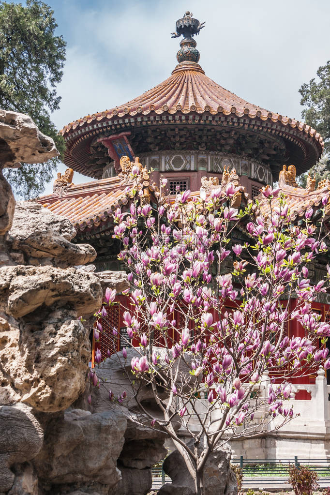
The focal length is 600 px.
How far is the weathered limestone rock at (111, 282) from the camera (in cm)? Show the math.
Edge pixels: (96, 275), (127, 275)
True size ≈ 35.3 cm
Size in pixels = 127 − 96 = 31 px
Depth = focal length × true size ÷ size in pixels = 600 × 35.3 ÷ 31 = 683.2 cm
